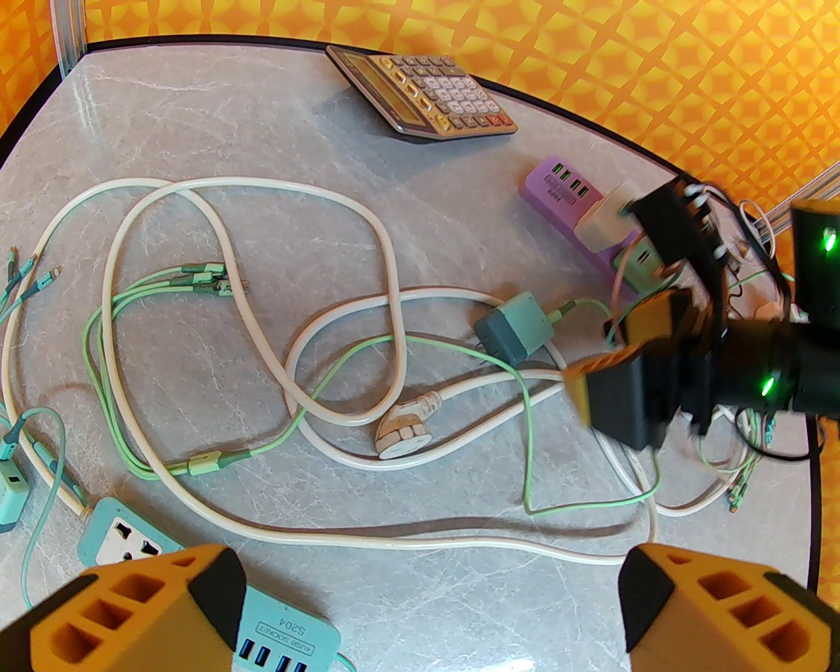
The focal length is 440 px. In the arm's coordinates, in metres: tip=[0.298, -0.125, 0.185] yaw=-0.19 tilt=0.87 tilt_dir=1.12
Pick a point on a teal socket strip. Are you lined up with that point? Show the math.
Teal socket strip: at (281, 638)
Spot straight below the gripper: (312, 526)
Error right in the image ≈ -0.022 m
Error up in the image ≈ -0.068 m
Image right, in the arm's axes = (cos(yaw), sin(yaw)) = (cos(-0.19), sin(-0.19)) = (0.982, -0.189)
Image up, in the arm's axes = (-sin(yaw), cos(yaw)) = (0.189, 0.982)
Move = error right · image right + error up · image up = -0.022 · (0.982, -0.189) + (-0.068) · (0.189, 0.982) = (-0.034, -0.063) m
New position = tip + move = (0.298, -0.125) + (-0.034, -0.063) = (0.264, -0.188) m
Distance to move = √((-0.034)² + (-0.063)²) = 0.072 m
Lined up (within 0.02 m)? 0.072 ≥ 0.02, so no
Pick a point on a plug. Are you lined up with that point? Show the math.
Plug: at (403, 432)
Spot straight below the gripper: (312, 526)
Error right in the image ≈ 0.050 m
Error up in the image ≈ 0.058 m
Image right, in the arm's axes = (cos(yaw), sin(yaw)) = (cos(-0.19), sin(-0.19)) = (0.982, -0.189)
Image up, in the arm's axes = (-sin(yaw), cos(yaw)) = (0.189, 0.982)
Move = error right · image right + error up · image up = 0.050 · (0.982, -0.189) + 0.058 · (0.189, 0.982) = (0.060, 0.048) m
New position = tip + move = (0.298, -0.125) + (0.060, 0.048) = (0.358, -0.077) m
Distance to move = √(0.060² + 0.048²) = 0.077 m
Lined up (within 0.02 m)? 0.077 ≥ 0.02, so no
